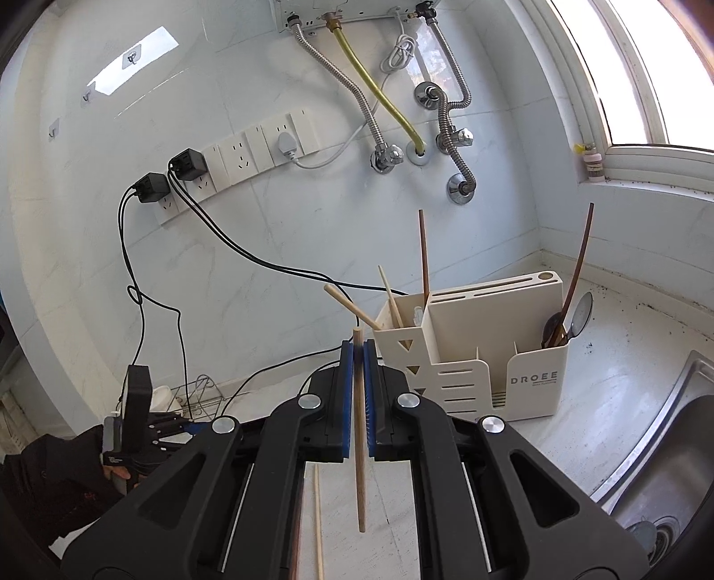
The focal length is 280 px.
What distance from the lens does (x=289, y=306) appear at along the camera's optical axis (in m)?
0.525

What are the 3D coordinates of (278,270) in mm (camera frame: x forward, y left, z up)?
(493, 140, 21)

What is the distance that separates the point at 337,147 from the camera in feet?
1.486

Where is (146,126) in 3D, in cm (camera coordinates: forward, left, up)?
(36.7, 42.4, 31.6)

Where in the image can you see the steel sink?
[670, 454]

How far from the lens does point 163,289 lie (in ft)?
1.537

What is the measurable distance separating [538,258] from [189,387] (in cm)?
92.3

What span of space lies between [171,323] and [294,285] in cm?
29.2

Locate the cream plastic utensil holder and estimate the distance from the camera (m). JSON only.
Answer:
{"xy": [491, 348], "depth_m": 0.287}

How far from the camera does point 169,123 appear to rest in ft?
1.238

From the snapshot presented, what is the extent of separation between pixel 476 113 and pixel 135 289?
0.744m

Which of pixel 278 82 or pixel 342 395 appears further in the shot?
pixel 278 82

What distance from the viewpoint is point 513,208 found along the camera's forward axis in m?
0.550

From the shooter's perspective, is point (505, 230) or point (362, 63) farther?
point (505, 230)

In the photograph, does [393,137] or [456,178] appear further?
[456,178]

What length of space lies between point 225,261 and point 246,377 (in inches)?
10.22

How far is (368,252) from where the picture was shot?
522mm

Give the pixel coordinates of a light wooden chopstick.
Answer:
(359,468)

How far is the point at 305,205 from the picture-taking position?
0.477 metres

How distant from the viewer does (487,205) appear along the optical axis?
53.6 cm
